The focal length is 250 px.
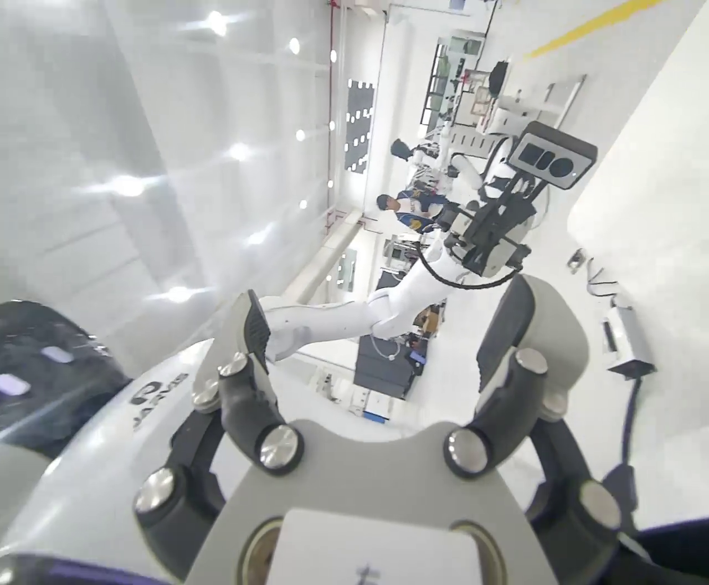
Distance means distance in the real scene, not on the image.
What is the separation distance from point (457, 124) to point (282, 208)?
4693 mm

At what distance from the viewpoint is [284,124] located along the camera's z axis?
18.421 ft

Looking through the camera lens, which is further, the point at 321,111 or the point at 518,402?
the point at 321,111

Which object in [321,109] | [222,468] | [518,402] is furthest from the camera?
[321,109]

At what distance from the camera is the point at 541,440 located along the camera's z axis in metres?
0.072

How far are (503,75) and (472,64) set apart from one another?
519.1cm

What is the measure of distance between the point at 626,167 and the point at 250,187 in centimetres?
590.3

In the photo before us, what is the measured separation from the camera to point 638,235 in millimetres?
362

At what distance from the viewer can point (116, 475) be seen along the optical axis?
0.255 metres

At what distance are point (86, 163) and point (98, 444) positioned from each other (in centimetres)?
463.0

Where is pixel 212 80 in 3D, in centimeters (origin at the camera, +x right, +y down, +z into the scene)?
(-268.3, -318.8, 407.0)

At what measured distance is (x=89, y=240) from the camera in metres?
3.323

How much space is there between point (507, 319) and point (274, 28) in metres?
6.997

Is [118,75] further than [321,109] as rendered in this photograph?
No

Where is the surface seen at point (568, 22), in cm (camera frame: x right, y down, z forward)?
(184.3, -239.9, 235.4)

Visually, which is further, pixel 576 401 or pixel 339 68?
pixel 339 68

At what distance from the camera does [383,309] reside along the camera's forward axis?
1.850ft

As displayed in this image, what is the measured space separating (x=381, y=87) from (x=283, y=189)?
12.778 feet

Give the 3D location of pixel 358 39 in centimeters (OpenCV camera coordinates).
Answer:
(-46.4, -609.9, 642.3)

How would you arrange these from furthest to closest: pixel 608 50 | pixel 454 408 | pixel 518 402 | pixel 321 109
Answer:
pixel 321 109 > pixel 454 408 > pixel 608 50 > pixel 518 402

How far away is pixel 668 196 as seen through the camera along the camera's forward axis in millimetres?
333

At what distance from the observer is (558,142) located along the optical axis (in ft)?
0.695

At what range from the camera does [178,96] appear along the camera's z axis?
12.135ft
